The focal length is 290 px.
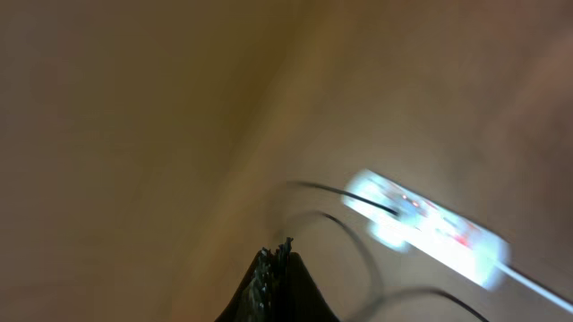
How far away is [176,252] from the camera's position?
0.62m

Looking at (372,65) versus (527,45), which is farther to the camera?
(372,65)

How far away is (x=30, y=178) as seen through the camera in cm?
36.5

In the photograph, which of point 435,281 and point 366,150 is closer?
point 435,281

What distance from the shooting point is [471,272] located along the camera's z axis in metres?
0.37

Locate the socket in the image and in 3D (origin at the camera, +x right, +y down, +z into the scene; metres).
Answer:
(430, 227), at (0.199, 0.093, 0.394)

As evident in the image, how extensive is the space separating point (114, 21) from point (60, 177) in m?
0.22

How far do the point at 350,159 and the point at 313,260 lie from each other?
7.25 inches

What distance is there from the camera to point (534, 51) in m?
0.39

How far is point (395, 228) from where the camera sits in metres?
0.42

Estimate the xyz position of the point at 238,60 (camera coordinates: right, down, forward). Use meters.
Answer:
(-0.079, -0.174, 0.508)

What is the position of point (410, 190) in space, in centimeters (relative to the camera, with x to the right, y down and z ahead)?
(19.0, 4.7, 43.6)

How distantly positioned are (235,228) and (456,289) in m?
0.40

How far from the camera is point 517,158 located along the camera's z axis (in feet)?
1.24

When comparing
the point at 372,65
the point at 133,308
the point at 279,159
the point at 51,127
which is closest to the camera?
the point at 51,127

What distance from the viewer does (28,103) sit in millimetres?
327

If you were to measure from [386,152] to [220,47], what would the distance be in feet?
1.04

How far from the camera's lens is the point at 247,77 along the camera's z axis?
54.0 centimetres
